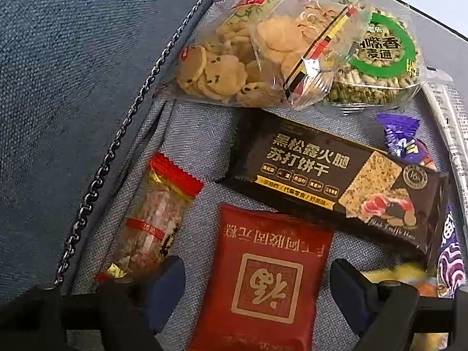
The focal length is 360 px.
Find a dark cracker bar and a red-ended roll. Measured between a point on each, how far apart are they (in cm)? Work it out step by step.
Dark cracker bar: at (337, 185), depth ≈ 16.3 cm
Red-ended roll: at (154, 219), depth ≈ 15.7 cm
Offset across the image ≈ 8.5 cm
Depth offset = 16.3 - 15.7 = 0.6 cm
Total distance = √(offset across the image² + depth offset²) = √(8.5² + 0.6²) = 8.5 cm
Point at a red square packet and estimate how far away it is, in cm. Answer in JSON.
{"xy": [265, 286], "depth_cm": 15.8}
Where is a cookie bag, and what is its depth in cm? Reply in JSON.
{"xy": [249, 55], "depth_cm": 16.0}
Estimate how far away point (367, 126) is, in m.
0.210
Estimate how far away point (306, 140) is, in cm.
17.4
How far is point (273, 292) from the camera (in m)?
0.157
